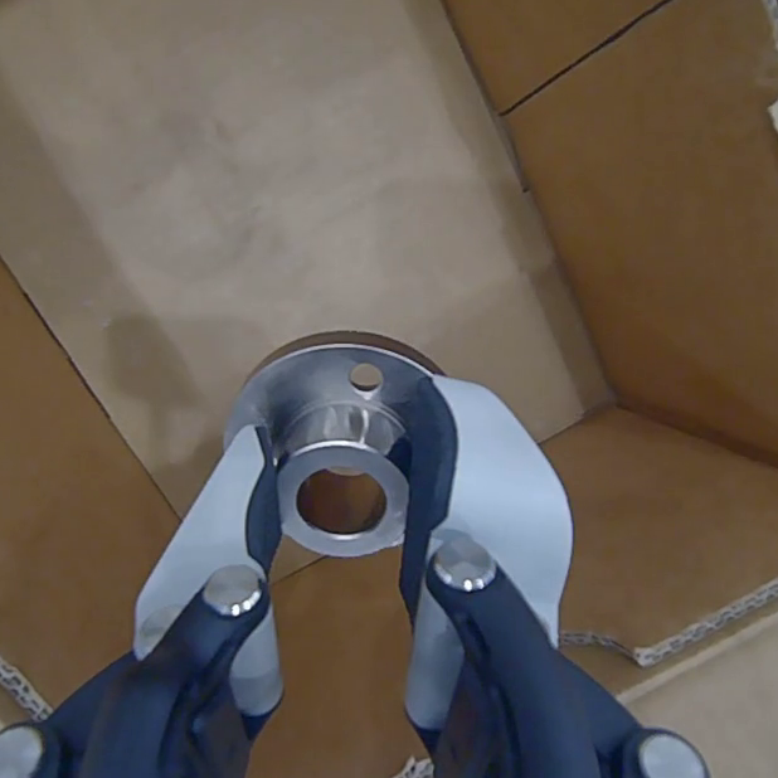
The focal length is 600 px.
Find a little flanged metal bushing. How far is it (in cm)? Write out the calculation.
Position in the image: (330, 502)
Endpoints: (302, 544), (346, 334)
Apparent size = sqrt((346 - 302)^2 + (544 - 334)^2) = 215 px
True size ≈ 4.6 cm
Distance = focal length * true size / apparent size = 600 * 4.6 / 215 = 12.8 cm
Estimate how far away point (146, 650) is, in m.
0.082
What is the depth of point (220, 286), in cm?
26.6
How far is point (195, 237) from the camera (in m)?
0.259
